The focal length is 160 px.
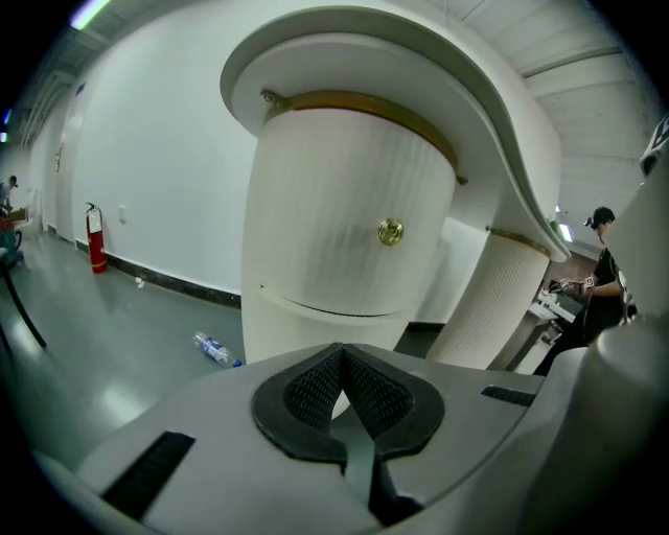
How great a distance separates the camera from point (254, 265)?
200mm

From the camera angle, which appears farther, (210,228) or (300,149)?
(210,228)

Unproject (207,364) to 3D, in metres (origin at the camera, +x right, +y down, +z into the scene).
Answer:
(-0.480, 0.359, 0.429)

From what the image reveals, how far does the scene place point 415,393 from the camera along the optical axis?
4.7cm

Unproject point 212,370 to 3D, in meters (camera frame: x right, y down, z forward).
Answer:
(-0.448, 0.371, 0.418)

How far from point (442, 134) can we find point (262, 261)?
10.35 inches

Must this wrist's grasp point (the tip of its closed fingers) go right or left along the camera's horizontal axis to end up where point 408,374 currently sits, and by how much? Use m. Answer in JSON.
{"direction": "right", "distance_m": 0.023}

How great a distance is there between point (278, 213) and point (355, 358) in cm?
15.7

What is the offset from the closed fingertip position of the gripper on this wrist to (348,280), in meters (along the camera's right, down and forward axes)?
(0.003, -0.039, 0.057)

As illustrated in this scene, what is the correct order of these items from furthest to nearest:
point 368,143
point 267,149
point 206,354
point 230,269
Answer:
point 230,269
point 206,354
point 267,149
point 368,143

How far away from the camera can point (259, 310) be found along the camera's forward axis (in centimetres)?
20.6

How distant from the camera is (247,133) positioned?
0.497 metres

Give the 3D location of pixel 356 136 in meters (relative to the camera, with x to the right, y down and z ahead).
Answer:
(0.017, -0.118, 0.119)

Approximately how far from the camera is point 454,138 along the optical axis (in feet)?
0.423

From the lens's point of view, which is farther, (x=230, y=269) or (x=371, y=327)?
(x=230, y=269)

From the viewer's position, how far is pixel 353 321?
0.598 feet

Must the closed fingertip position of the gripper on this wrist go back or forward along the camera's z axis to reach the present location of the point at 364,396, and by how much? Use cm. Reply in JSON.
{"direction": "back", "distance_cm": 3.5}

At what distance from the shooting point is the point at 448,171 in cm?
14.5

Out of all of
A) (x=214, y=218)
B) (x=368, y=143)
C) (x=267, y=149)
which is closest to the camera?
(x=368, y=143)

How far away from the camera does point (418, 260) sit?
0.178 metres

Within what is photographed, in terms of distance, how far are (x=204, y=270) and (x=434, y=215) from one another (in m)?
0.938

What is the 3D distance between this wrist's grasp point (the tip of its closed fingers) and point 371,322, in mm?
86

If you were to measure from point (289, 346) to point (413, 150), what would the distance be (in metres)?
0.272

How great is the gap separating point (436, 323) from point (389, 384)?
1.121 m

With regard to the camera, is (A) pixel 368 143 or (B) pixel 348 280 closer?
(A) pixel 368 143

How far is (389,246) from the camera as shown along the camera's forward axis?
6.06 inches

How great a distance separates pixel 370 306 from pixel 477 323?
0.621 metres
